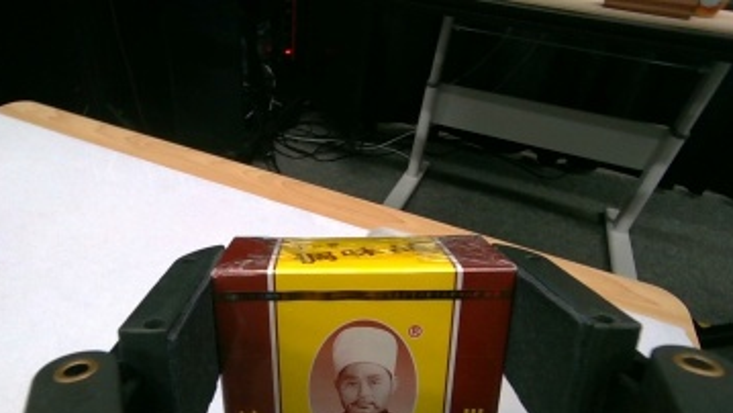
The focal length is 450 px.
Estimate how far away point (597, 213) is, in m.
1.695
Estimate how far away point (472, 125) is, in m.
1.589
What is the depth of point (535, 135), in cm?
153.4
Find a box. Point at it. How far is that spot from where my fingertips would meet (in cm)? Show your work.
Where the fingertips would meet: pixel (354, 271), depth ≈ 11.2 cm
Box: pixel (364, 322), depth ≈ 8.4 cm
Forward = object depth - fingertip depth = 8.4 - 11.2 = -2.8 cm
Right of the fingertips ≈ 0.0 cm
Down from the fingertips ≈ 0.8 cm
Total distance = sqrt(forward^2 + right^2 + down^2) = sqrt((-2.8)^2 + 0.0^2 + 0.8^2) = 2.9 cm
